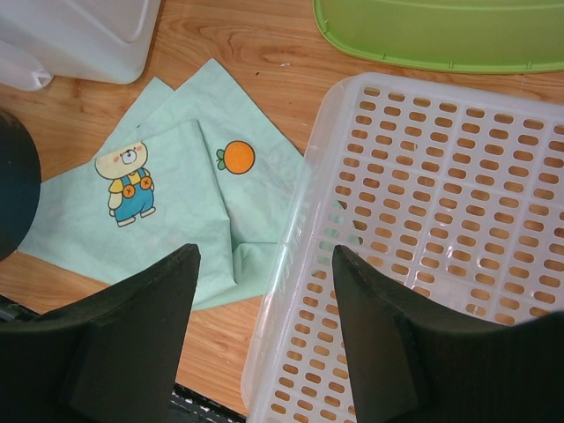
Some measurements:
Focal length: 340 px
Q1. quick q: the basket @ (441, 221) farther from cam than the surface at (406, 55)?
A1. Nope

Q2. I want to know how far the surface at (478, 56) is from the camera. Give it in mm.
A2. Somewhere near 284 mm.

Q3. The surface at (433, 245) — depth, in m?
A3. About 0.209 m from the camera.

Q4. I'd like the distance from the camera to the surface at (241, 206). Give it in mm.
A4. Looks like 346 mm.

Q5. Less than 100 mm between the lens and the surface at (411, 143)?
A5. Nope

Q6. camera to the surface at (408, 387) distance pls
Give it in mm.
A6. About 66 mm.

